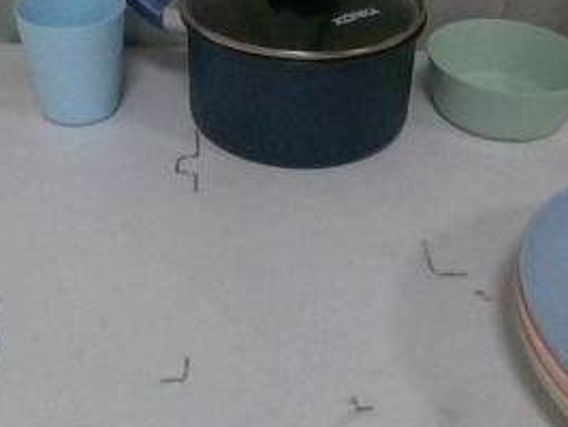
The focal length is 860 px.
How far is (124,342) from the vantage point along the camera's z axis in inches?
17.50

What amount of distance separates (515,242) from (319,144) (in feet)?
0.445

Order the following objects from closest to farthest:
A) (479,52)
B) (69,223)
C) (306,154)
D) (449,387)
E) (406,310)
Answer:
(449,387) < (406,310) < (69,223) < (306,154) < (479,52)

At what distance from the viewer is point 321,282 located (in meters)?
0.485

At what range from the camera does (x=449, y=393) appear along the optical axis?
16.79 inches

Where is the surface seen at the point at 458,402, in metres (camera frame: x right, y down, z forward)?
(0.082, 0.088, 0.422)

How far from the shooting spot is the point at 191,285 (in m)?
0.480

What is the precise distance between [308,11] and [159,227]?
0.555 ft

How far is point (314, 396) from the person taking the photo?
42.2 centimetres

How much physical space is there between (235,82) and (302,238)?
107mm

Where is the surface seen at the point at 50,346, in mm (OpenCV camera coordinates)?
(-119, 67, 440)

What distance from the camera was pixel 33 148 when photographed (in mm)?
584

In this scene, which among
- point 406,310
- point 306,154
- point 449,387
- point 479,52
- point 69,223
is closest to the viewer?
point 449,387

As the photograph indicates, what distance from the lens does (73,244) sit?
19.87 inches

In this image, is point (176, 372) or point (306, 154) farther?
point (306, 154)

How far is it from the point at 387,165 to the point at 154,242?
173 mm

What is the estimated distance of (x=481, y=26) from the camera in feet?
2.198

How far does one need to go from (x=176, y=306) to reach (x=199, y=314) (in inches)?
0.56

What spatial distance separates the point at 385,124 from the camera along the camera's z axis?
576 millimetres

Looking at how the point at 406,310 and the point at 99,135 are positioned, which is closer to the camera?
the point at 406,310

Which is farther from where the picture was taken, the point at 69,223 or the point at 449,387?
the point at 69,223

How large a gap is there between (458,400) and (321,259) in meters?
0.118

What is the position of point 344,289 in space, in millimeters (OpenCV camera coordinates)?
(33, 41, 481)
